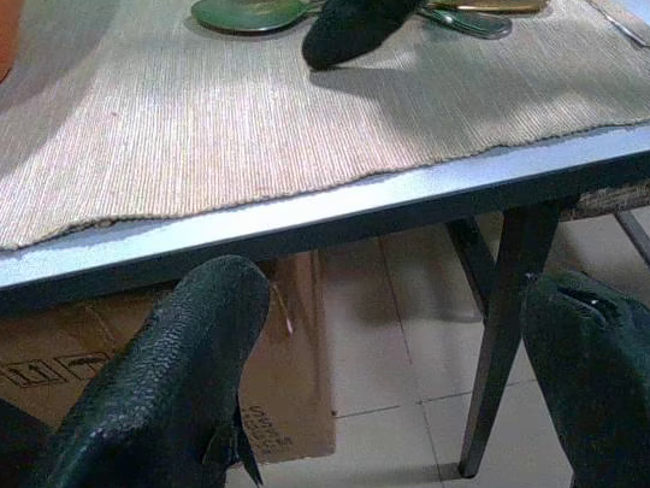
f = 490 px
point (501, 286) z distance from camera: 14 inches
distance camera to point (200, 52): 10 inches
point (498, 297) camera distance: 15 inches
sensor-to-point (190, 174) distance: 8 inches
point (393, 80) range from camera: 9 inches
